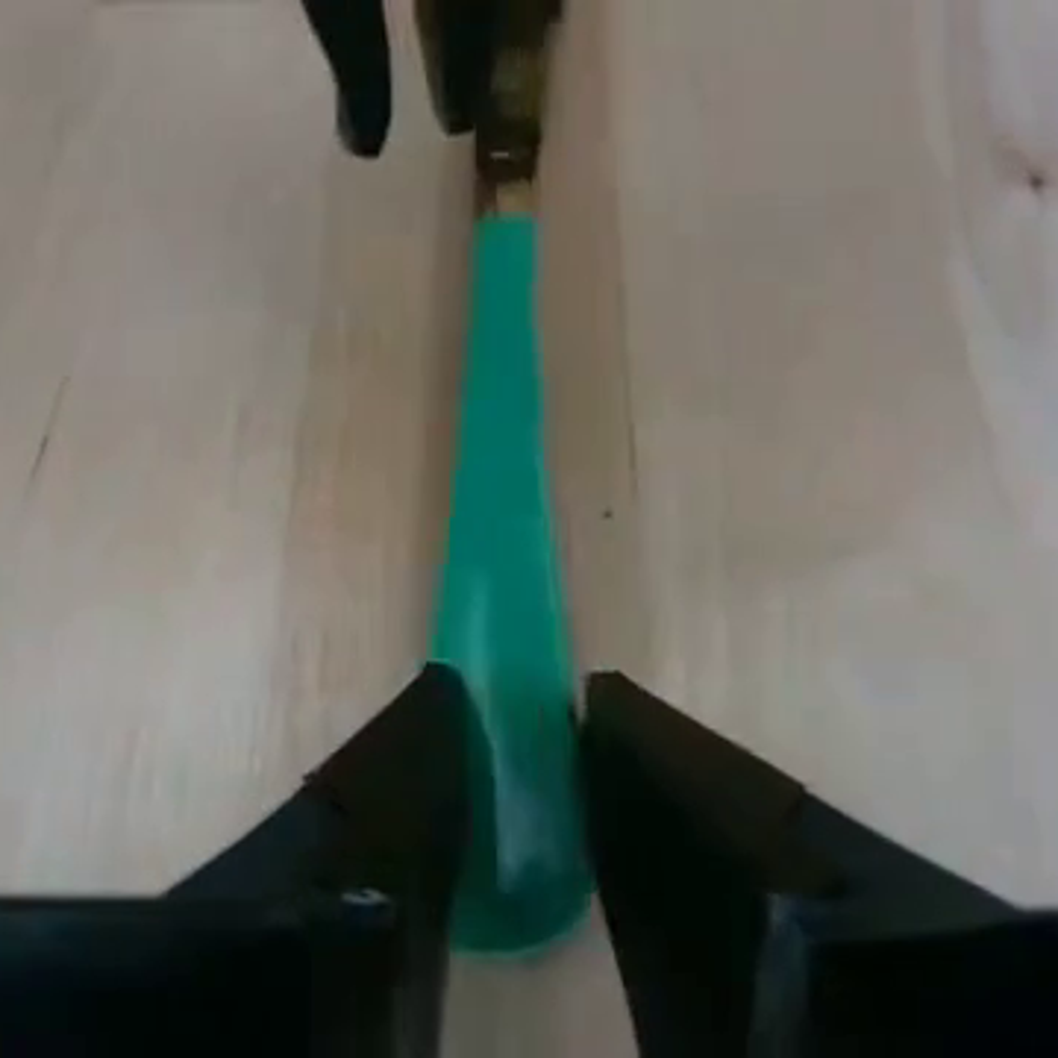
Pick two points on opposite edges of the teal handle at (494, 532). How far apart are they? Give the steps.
Real span ≈ 8.2 cm
Endpoints: (473, 248), (525, 951)
Span in pixels = √((525 - 473)² + (951 - 248)²) = 705 px
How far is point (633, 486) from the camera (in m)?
0.11
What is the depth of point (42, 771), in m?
0.10
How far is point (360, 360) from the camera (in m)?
0.12
